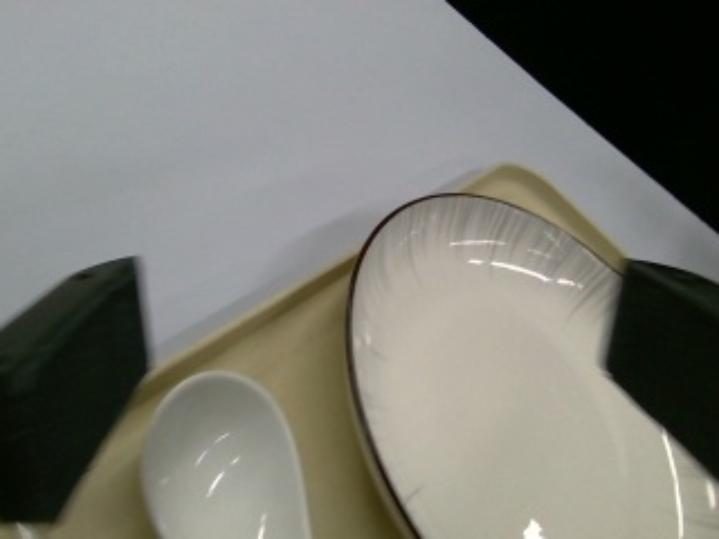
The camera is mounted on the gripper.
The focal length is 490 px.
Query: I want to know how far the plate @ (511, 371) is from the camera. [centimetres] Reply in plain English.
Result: The camera is separated from the plate @ (511, 371) by 22.1cm.
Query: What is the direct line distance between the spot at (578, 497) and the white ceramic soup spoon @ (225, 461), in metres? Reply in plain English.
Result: Measured in 3D, the distance from the spot at (578, 497) to the white ceramic soup spoon @ (225, 461) is 0.147m.
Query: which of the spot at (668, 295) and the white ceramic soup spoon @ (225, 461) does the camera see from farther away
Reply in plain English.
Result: Of the spot at (668, 295) and the white ceramic soup spoon @ (225, 461), the one farther from the camera is the white ceramic soup spoon @ (225, 461).
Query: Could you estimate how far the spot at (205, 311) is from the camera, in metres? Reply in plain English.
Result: The spot at (205, 311) sits 0.171m from the camera.
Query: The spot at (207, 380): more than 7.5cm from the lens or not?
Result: yes
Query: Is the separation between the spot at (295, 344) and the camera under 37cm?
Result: yes
